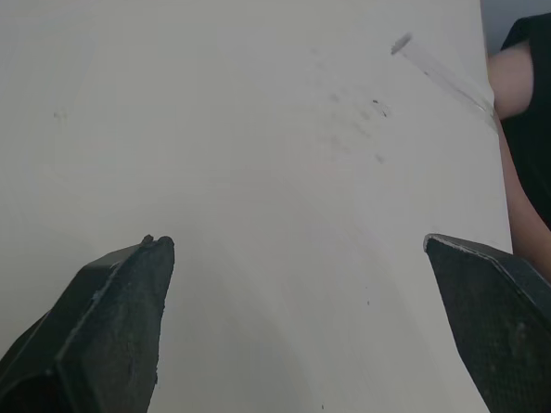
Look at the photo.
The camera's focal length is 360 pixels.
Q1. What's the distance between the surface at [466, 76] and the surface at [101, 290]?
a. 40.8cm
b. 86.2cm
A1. a

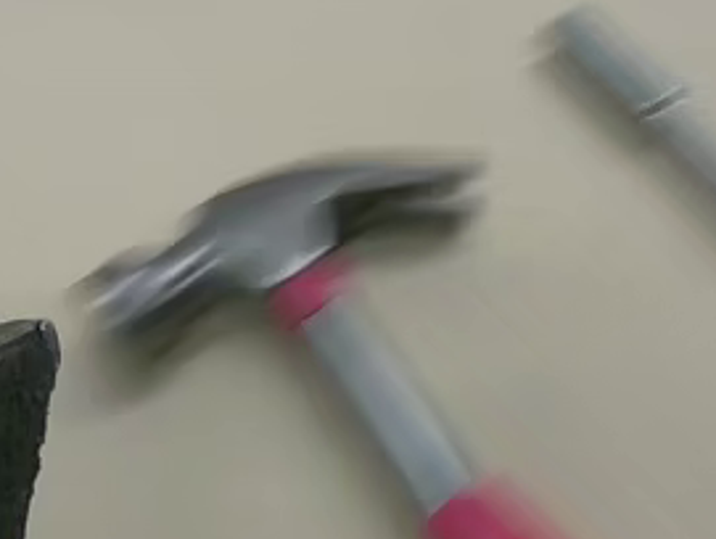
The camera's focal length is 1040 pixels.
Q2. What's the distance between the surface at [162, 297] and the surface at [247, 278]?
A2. 1.6cm

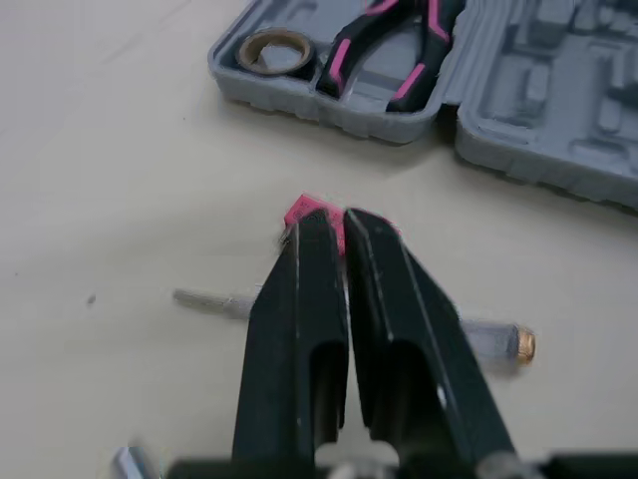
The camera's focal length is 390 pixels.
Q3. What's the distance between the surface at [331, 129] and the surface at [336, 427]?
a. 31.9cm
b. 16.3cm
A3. b

